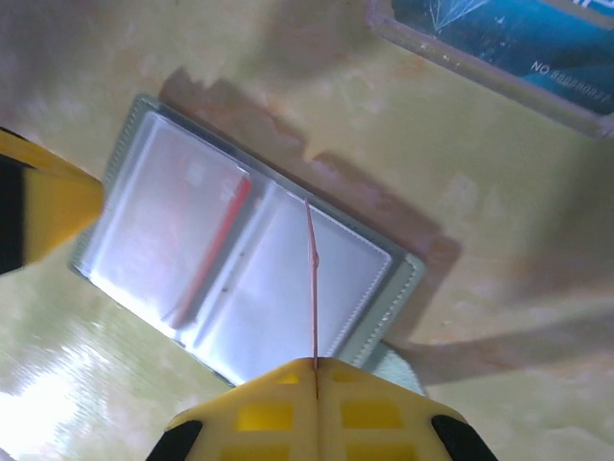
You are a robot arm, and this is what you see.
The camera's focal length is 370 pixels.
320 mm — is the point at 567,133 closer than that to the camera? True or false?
true
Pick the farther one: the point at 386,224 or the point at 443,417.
The point at 386,224, it's more distant.
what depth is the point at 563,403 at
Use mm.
Estimated at 151 mm.
